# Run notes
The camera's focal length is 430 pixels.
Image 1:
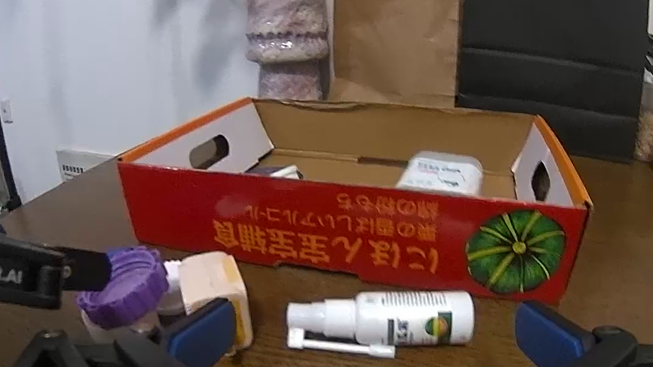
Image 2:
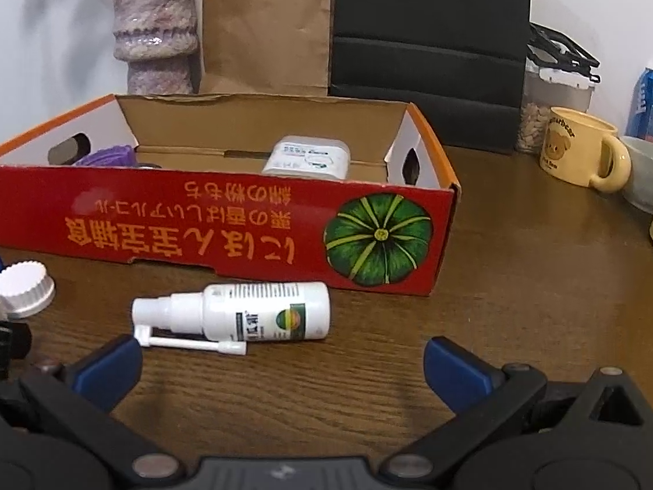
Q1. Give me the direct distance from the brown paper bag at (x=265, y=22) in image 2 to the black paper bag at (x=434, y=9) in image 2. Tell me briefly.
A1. Approximately 0.246 metres.

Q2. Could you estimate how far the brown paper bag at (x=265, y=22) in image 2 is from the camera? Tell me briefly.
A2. Depth: 0.581 metres.

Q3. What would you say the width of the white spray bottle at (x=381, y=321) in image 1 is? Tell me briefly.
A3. Roughly 0.035 metres.

